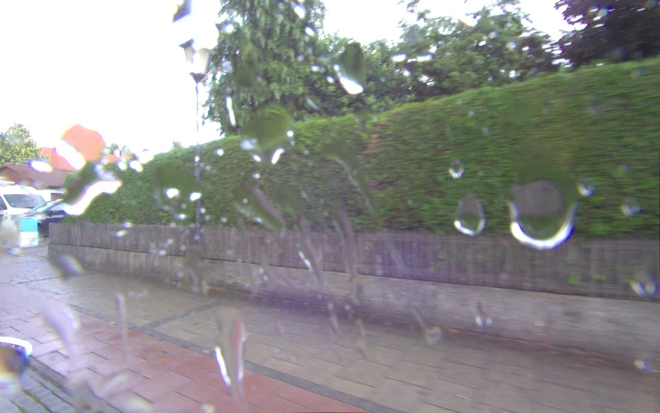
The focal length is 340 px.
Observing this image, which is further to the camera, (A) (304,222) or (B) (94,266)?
(B) (94,266)

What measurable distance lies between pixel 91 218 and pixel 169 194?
364 cm

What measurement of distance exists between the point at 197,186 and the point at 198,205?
0.45 m

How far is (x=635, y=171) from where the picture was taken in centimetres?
289

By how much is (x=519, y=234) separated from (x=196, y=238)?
505 cm

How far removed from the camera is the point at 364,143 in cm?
430

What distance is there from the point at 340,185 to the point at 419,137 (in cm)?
117

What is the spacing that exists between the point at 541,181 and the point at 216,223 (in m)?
4.90

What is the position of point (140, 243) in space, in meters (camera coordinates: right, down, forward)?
(-4.13, 0.65, 7.34)

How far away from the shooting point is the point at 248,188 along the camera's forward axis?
5.41 meters

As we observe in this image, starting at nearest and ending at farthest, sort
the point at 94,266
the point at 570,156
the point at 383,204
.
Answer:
1. the point at 570,156
2. the point at 383,204
3. the point at 94,266

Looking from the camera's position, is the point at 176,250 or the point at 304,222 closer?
the point at 304,222

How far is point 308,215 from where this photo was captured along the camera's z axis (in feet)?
15.9

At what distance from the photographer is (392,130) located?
4.12m

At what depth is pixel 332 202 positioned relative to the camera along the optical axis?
454cm

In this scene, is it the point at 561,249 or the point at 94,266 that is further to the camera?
the point at 94,266

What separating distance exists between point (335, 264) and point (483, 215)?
2.00 m

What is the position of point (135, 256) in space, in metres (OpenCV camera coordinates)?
(-4.26, 0.91, 7.36)

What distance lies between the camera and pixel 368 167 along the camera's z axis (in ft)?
13.8

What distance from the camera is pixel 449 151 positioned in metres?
3.71

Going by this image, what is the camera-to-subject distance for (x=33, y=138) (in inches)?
993

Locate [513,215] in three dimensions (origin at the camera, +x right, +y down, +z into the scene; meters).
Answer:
(1.86, 0.03, 3.44)

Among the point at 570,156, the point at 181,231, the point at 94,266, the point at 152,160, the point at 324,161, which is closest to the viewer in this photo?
the point at 570,156
